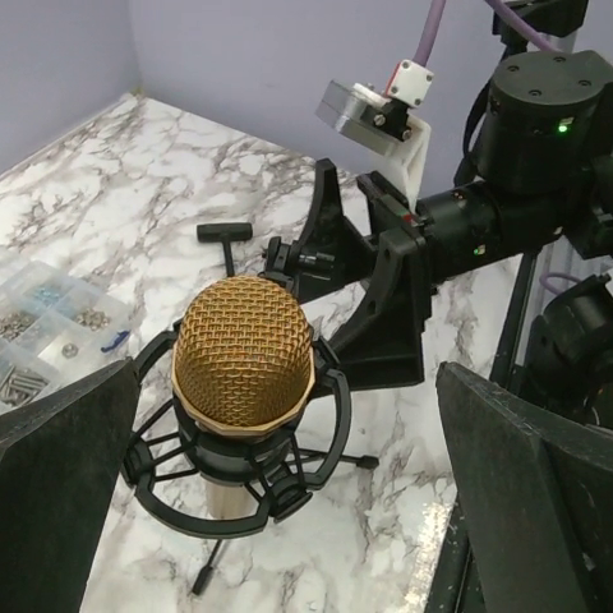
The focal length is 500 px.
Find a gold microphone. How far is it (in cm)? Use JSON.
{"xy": [243, 369], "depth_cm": 14.9}
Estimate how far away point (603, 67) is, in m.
0.267
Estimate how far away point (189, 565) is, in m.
0.418
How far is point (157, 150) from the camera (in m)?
0.782
